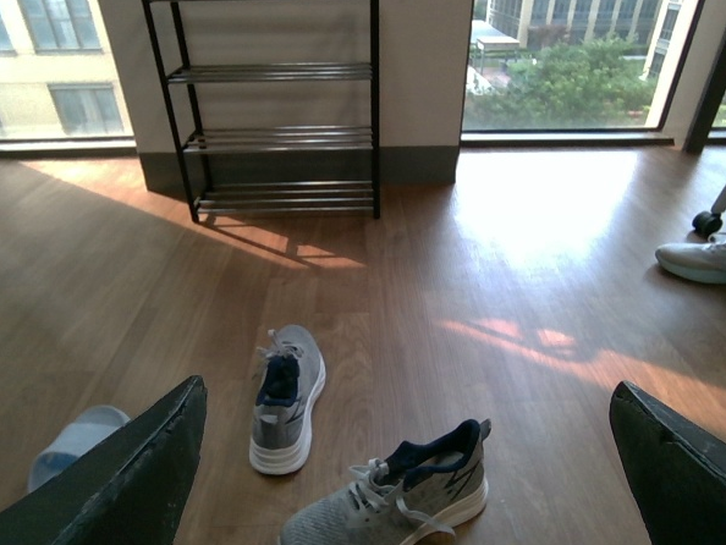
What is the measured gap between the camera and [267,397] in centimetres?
63.1

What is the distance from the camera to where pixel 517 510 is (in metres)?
0.59

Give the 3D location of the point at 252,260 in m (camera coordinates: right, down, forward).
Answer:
(-0.250, -0.026, 1.107)

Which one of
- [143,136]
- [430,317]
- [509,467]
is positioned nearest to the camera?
[509,467]

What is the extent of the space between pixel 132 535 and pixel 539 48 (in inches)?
74.01

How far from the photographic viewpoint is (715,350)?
83.1 centimetres

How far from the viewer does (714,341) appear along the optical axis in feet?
2.80

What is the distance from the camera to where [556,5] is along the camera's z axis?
5.195 feet

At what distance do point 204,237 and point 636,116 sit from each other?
1.58m

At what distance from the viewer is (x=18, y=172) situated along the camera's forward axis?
157.6 cm

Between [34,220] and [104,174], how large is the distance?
1.075 feet

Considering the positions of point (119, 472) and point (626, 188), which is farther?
point (626, 188)

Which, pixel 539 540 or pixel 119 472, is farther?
pixel 539 540

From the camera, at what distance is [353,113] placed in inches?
52.40

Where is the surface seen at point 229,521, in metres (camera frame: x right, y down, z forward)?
(-0.165, 0.307, 0.592)

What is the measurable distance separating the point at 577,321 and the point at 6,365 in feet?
3.31

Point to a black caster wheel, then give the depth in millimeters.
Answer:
[710, 221], 1169 millimeters

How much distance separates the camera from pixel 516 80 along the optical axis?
5.588ft
